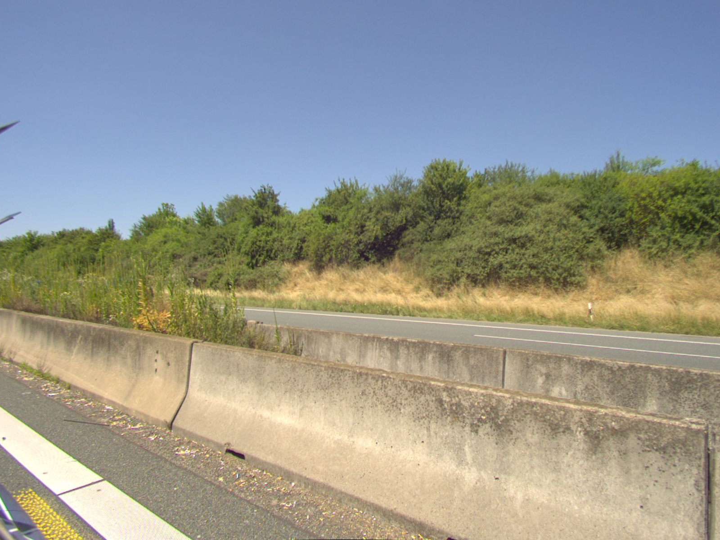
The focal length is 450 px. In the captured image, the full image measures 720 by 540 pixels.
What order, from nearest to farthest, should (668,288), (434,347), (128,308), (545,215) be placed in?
(128,308), (434,347), (668,288), (545,215)

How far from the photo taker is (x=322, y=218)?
38.5 metres

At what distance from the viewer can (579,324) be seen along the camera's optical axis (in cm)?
1844

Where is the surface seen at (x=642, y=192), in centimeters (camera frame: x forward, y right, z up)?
(2441, 1514, 401)

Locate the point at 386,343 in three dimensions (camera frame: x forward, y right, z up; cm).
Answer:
(1147, 67, -182)

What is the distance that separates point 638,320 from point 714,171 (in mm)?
10746

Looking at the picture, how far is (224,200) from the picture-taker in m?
53.9

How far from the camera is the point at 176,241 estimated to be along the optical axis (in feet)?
169

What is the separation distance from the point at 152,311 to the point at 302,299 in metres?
25.6

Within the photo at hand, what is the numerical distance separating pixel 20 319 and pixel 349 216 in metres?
29.3

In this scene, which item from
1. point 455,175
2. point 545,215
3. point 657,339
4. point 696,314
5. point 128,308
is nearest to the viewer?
point 128,308

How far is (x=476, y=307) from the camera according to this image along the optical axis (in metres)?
21.8

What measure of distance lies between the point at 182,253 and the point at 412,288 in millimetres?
32334

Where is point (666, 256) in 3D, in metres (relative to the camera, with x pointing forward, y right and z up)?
(22.35, 15.00, 0.66)

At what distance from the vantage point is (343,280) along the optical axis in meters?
34.1

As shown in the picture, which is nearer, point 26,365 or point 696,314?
point 26,365

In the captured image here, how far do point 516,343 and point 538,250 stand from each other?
13995 mm

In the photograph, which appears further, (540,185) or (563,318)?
(540,185)

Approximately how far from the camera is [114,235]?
236ft

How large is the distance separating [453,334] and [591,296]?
1176cm

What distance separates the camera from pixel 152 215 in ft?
244

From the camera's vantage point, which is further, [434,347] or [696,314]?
[696,314]

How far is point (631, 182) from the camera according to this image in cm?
2534
